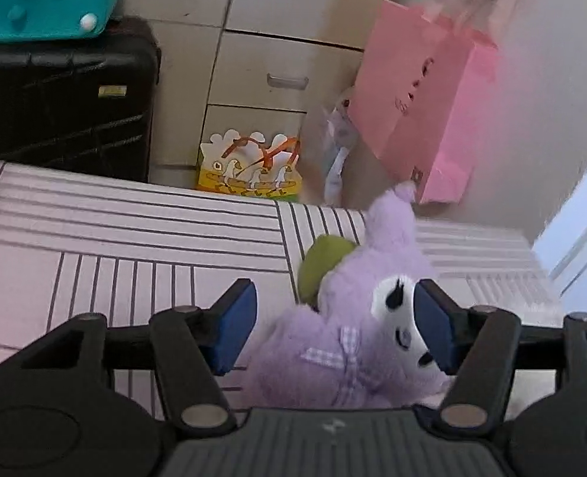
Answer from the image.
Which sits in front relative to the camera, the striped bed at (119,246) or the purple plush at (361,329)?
the purple plush
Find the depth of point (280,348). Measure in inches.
6.9 inches
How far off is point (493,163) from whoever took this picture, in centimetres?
59.2 centimetres
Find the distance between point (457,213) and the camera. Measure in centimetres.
66.9 centimetres
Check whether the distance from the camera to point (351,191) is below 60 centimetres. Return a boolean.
false
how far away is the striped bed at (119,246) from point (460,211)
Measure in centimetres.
56.4 centimetres
